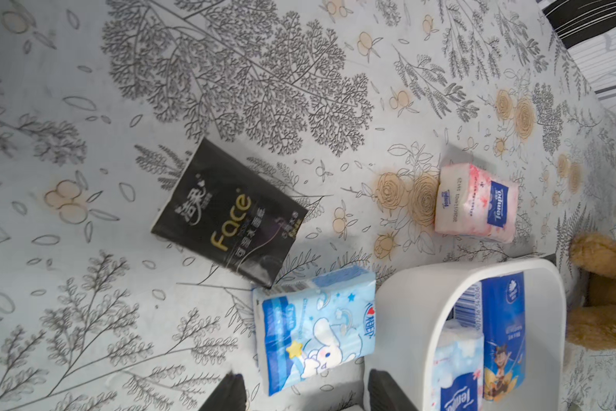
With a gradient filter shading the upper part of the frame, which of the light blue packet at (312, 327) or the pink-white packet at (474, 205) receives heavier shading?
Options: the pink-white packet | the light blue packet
the pink-white packet
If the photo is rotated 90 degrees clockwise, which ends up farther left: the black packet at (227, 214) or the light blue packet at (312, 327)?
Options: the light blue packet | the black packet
the light blue packet
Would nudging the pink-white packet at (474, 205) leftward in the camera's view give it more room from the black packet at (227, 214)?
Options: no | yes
no
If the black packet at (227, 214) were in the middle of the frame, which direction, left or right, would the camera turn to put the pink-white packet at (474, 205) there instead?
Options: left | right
right
